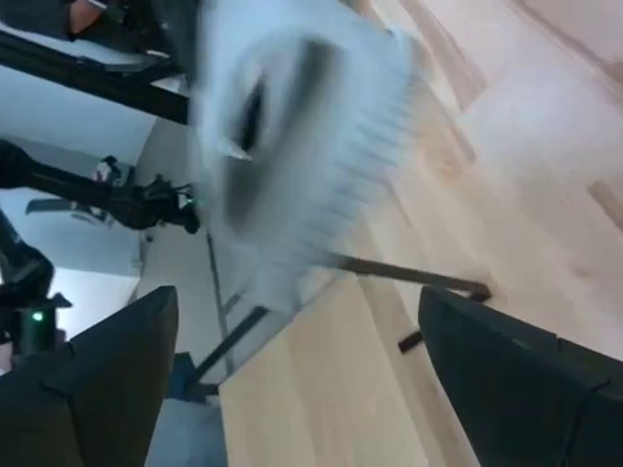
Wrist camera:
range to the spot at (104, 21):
160 cm
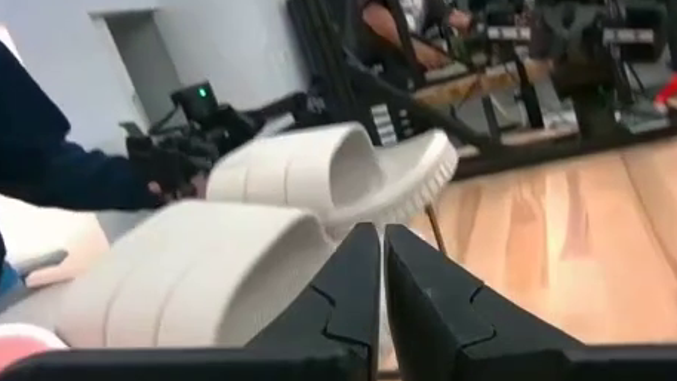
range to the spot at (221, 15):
479 cm
